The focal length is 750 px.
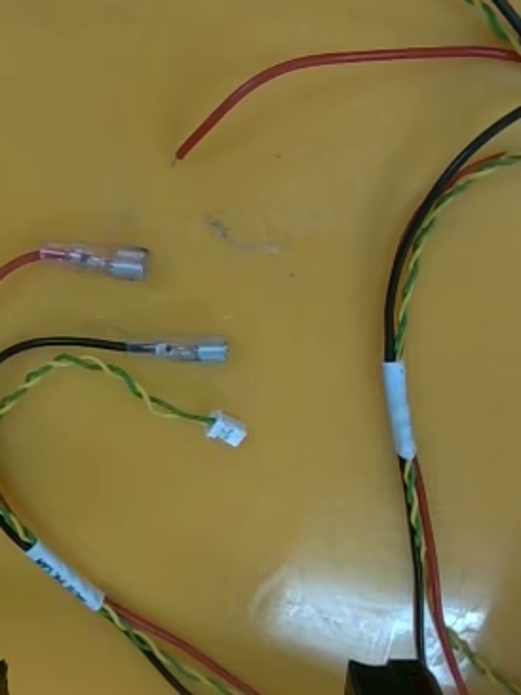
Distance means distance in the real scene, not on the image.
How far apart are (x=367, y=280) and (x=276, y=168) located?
31mm

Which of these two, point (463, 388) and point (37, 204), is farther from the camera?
point (463, 388)

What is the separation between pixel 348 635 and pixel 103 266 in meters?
0.113

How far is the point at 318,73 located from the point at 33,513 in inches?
4.59

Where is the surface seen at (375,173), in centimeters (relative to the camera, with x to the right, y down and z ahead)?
(2.3, -3.5, 15.3)

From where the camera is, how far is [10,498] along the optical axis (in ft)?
0.564

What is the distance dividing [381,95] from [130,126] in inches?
1.94

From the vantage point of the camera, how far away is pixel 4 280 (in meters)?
0.153

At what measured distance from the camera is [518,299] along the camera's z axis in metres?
0.165

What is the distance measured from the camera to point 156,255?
15.4 centimetres

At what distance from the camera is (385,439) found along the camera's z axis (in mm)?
175

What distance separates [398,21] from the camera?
0.143 meters

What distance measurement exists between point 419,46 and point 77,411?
0.339 feet

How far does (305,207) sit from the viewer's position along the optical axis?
0.154 m

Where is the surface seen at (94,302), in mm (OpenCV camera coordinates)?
(-35, -10, 157)

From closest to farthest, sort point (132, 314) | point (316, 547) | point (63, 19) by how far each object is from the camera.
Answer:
point (63, 19) < point (132, 314) < point (316, 547)

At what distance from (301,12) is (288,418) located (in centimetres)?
8.5

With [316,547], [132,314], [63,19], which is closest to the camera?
[63,19]

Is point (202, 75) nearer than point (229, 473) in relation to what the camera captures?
Yes

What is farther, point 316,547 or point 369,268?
point 316,547

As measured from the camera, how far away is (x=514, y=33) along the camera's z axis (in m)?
0.144

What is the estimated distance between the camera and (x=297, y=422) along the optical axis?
0.171 meters

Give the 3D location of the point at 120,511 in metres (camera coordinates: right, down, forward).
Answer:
(-0.033, 0.039, 0.176)
